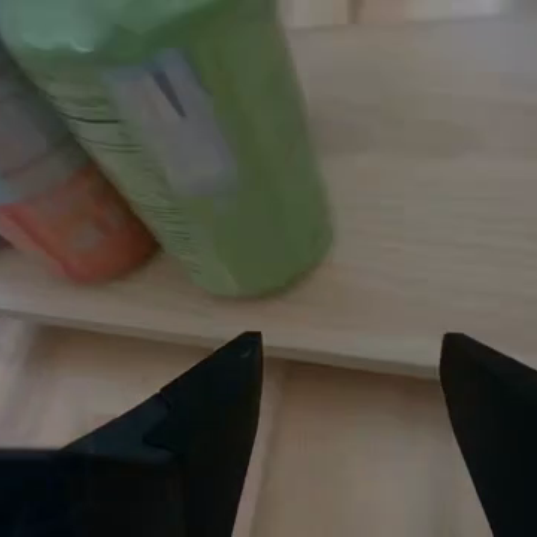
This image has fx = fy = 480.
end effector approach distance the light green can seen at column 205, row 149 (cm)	3.2
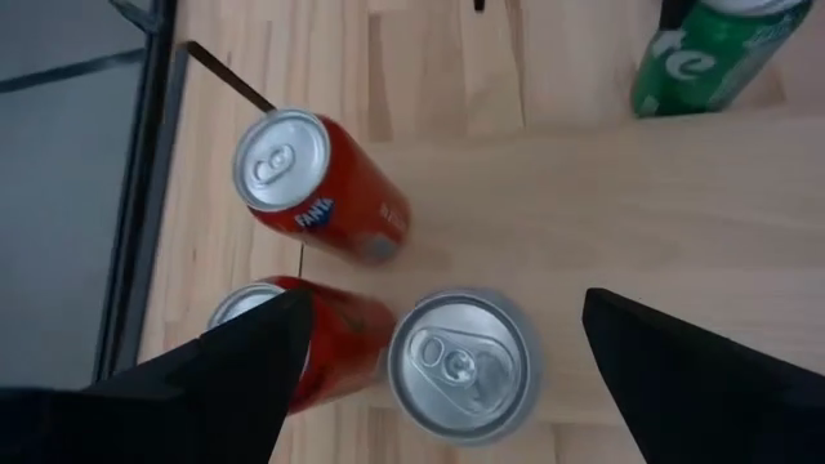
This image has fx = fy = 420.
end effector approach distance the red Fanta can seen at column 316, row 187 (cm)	8.3
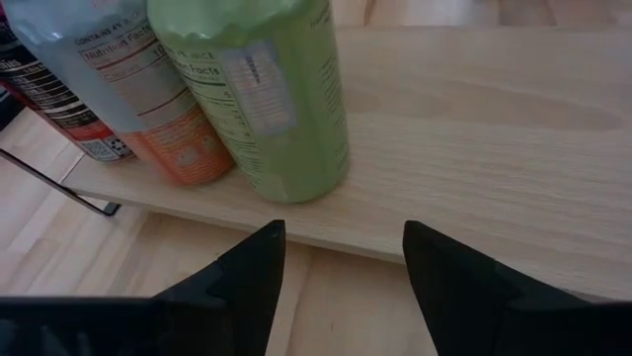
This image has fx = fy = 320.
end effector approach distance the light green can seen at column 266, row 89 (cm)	2.6
